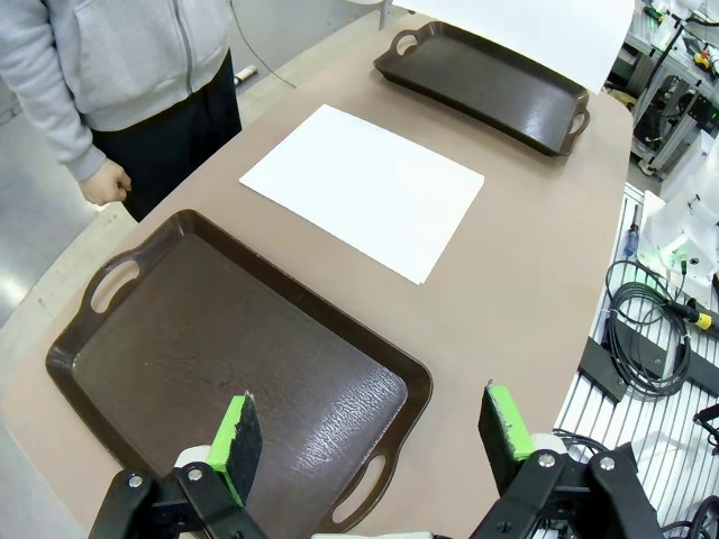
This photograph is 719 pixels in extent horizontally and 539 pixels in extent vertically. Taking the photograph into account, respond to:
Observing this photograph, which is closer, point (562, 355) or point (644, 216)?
point (562, 355)

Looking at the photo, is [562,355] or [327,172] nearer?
[562,355]

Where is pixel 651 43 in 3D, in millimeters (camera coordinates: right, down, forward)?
(1465, -1151, 1389)

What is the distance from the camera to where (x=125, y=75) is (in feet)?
1.665

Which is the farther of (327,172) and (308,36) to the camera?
(308,36)

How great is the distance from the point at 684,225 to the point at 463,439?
2.155ft

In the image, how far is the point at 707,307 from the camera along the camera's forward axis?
2.153 ft

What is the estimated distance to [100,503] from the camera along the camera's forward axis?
0.340 metres

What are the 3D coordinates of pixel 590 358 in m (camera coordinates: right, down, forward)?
(0.392, 0.141, 0.593)

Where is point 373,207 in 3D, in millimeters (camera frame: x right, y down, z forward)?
(23, -92, 548)

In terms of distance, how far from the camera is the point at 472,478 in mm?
385

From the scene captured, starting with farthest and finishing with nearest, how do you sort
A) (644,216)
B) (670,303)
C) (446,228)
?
(644,216)
(670,303)
(446,228)

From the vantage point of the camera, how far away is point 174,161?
718 mm

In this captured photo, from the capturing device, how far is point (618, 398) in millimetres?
559

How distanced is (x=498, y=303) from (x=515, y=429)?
0.402 metres

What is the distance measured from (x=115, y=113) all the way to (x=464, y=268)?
0.603m

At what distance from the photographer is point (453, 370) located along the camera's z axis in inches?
17.48

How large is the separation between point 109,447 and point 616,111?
42.61 inches

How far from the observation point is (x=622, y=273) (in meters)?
0.700

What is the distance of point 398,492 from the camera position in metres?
0.376

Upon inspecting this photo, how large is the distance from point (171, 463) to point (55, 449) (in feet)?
0.548

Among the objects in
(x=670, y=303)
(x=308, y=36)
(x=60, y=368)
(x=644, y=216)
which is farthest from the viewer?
(x=308, y=36)

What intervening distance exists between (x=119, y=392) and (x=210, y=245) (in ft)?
0.714
